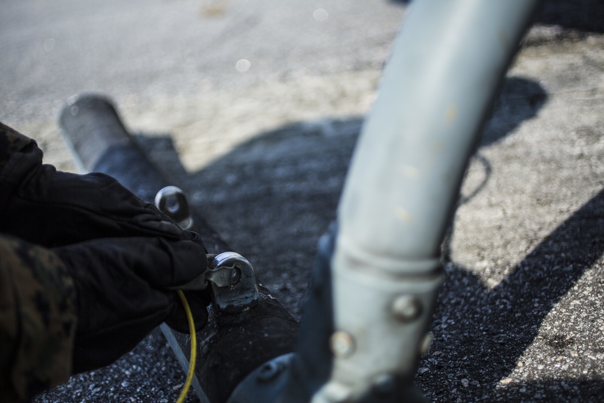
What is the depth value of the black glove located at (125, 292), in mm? 658
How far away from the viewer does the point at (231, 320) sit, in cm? 78.0
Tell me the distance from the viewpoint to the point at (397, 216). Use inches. 22.2
